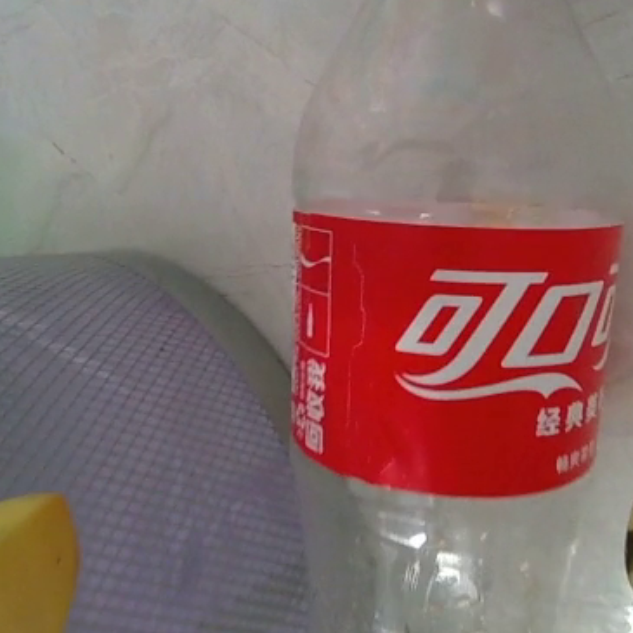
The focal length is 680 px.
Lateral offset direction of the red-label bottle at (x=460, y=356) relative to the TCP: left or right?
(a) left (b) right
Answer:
b
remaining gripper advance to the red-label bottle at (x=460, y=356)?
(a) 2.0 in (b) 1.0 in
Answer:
b
